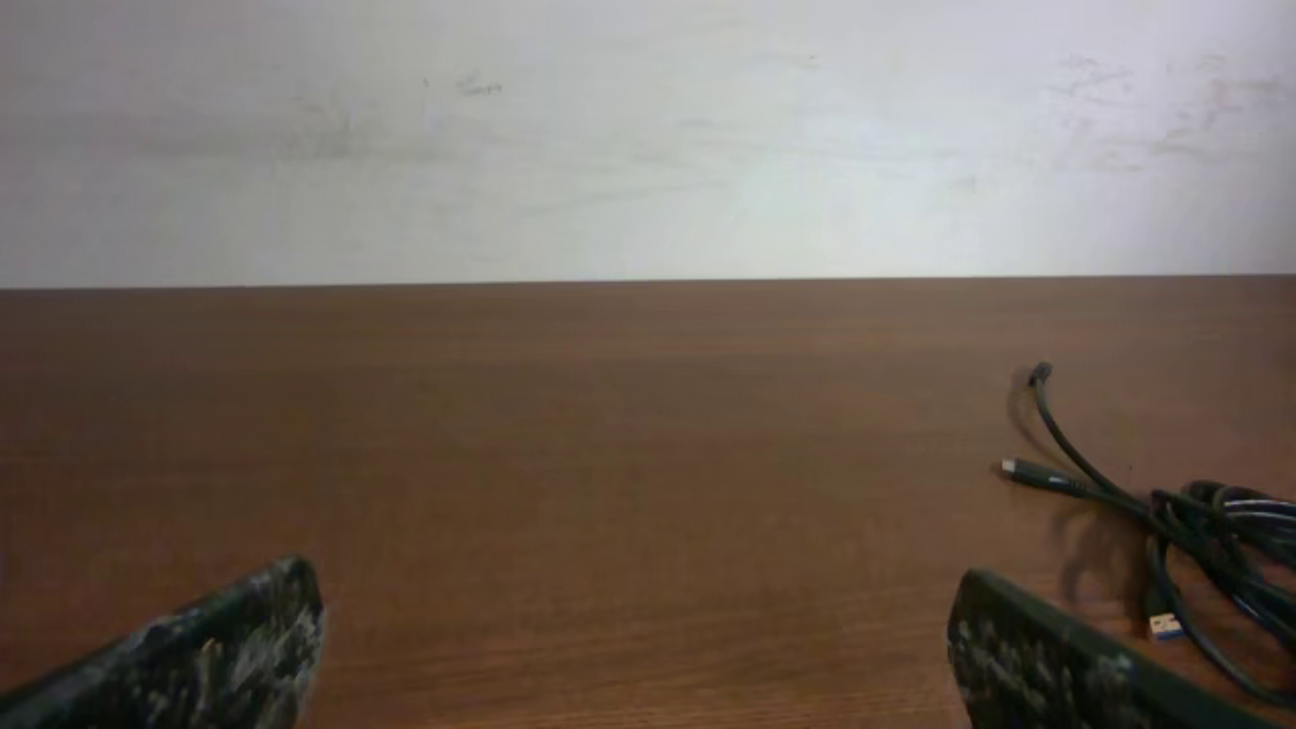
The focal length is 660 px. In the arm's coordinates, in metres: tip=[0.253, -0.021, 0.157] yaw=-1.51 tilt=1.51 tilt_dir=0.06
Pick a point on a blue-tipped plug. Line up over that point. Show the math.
Blue-tipped plug: pixel (1163, 622)
Going straight down, the gripper lands: below the picture
Gap right in the picture ≈ 0.243 m
Gap up in the picture ≈ 0.140 m
Picture right, in the arm's axes = (cos(yaw), sin(yaw)) = (cos(-1.51), sin(-1.51)) = (0.061, -0.998)
Picture up, in the arm's axes = (-sin(yaw), cos(yaw)) = (0.998, 0.061)
Move = gap right · picture right + gap up · picture up = 0.243 · (0.061, -0.998) + 0.140 · (0.998, 0.061) = (0.155, -0.234) m
Goal = tip + move = (0.253, -0.021) + (0.155, -0.234) = (0.408, -0.255) m
Distance to move = √(0.155² + (-0.234)²) = 0.281 m
Lined up before the move (within 0.02 m)? 0.281 ≥ 0.02, so no
